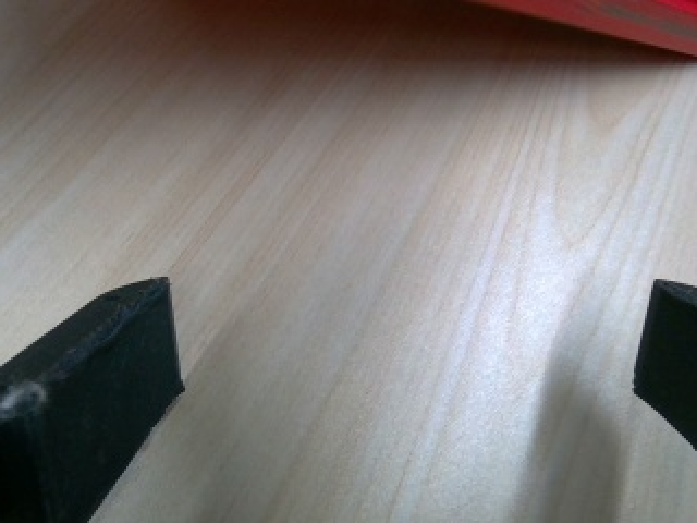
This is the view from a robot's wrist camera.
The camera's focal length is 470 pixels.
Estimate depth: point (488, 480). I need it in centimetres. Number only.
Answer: 9.4
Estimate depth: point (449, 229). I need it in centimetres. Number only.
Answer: 11.8
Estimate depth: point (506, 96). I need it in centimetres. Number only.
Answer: 13.8
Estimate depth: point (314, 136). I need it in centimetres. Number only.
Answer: 12.9
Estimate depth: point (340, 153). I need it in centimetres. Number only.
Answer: 12.7
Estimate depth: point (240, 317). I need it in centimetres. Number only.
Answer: 10.7
